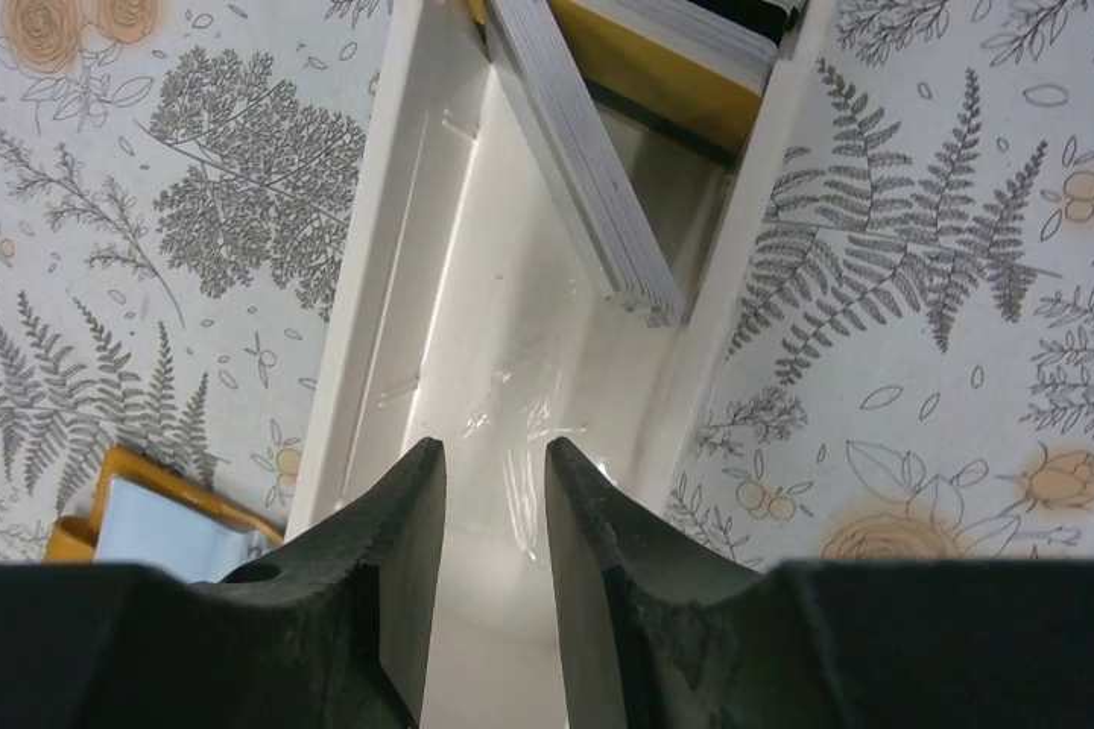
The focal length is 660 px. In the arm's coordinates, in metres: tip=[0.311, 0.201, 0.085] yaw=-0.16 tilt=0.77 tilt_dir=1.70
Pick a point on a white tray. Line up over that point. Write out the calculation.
White tray: at (483, 357)
Where the gripper would land: (556, 395)
Gap right in the image ≈ -0.025 m
Gap up in the image ≈ 0.012 m
Image right, in the arm's axes = (cos(yaw), sin(yaw)) = (cos(-0.16), sin(-0.16)) = (0.987, -0.159)
Image up, in the arm's axes = (-sin(yaw), cos(yaw)) = (0.159, 0.987)
Move = gap right × image right + gap up × image up = -0.025 × (0.987, -0.159) + 0.012 × (0.159, 0.987) = (-0.023, 0.016) m
Target = tip + move = (0.311, 0.201) + (-0.023, 0.016) = (0.288, 0.217) m
Length of the move = √((-0.023)² + 0.016²) = 0.028 m
Lined up before moving (within 0.02 m)? 0.028 ≥ 0.02, so no
